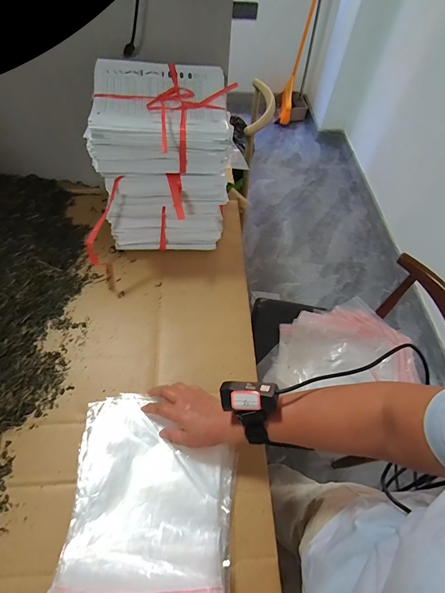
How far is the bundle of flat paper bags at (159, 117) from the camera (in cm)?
53.3
